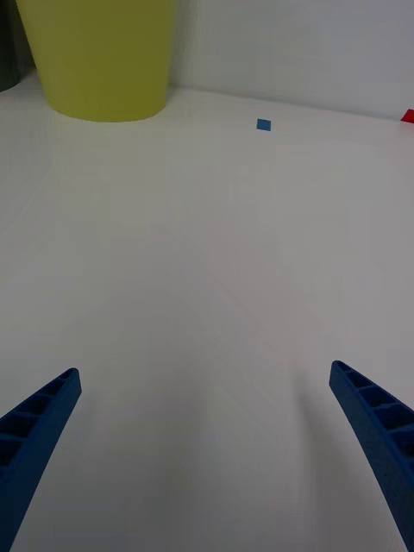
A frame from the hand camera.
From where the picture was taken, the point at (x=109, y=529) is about 0.14m away.
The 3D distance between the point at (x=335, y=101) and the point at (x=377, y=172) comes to 0.20m.
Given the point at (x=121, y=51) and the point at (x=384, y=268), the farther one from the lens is the point at (x=121, y=51).
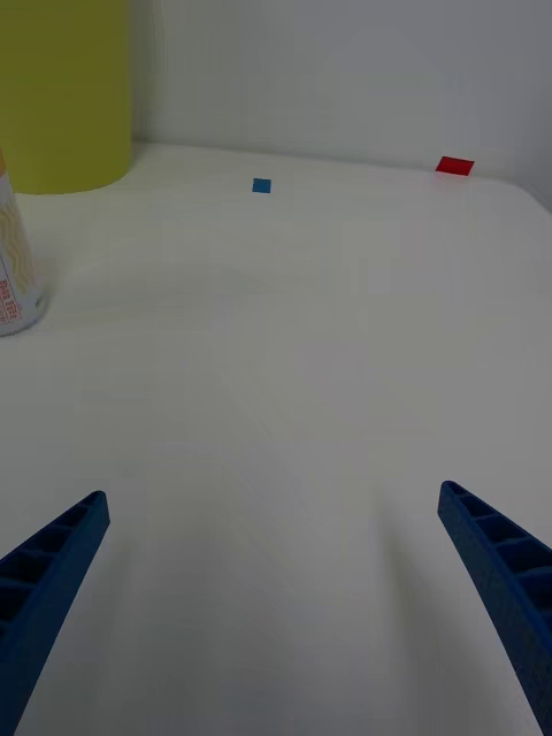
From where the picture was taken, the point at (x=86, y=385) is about 0.25m away.
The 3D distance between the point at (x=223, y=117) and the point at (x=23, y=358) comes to 0.41m.
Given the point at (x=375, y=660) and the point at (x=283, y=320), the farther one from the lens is the point at (x=283, y=320).
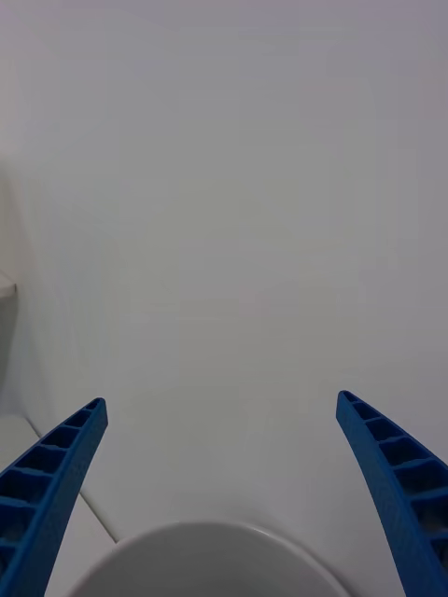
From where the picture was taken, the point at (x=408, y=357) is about 0.22m away.
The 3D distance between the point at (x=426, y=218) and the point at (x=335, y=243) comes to 0.05m.
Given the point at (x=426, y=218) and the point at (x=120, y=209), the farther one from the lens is the point at (x=120, y=209).
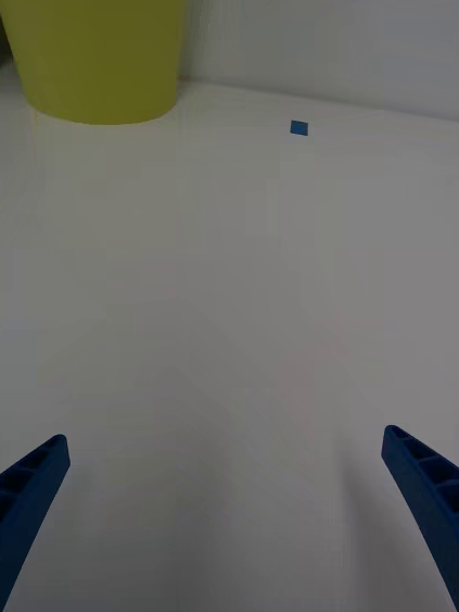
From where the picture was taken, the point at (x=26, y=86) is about 0.42m away.
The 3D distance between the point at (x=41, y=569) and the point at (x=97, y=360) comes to 0.09m.
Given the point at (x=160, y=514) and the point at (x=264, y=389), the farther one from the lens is the point at (x=264, y=389).
